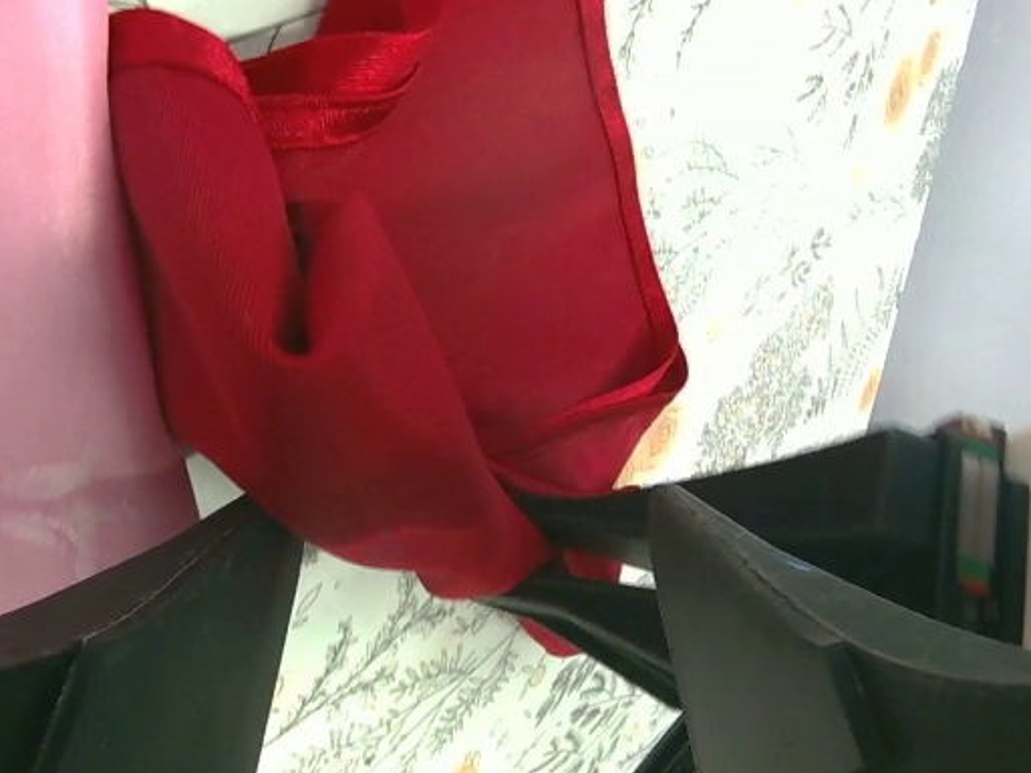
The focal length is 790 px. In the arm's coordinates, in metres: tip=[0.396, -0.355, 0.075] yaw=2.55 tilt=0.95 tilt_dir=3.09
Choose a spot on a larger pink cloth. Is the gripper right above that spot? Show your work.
Larger pink cloth: at (17, 461)
Going straight down, the gripper lands at: (434, 481)
Offset right in the image ≈ -0.061 m
Offset up in the image ≈ 0.017 m
Image right, in the arm's axes = (cos(yaw), sin(yaw)) = (cos(2.55), sin(2.55)) = (-0.830, 0.558)
Image up, in the arm's axes = (-sin(yaw), cos(yaw)) = (-0.558, -0.830)
Move = offset right × image right + offset up × image up = -0.061 × (-0.830, 0.558) + 0.017 × (-0.558, -0.830) = (0.041, -0.048) m
New position = tip + move = (0.396, -0.355) + (0.041, -0.048) = (0.437, -0.403) m
Length of the move = √(0.041² + (-0.048)²) = 0.063 m
Lined up (within 0.02 m)? 0.063 ≥ 0.02, so no
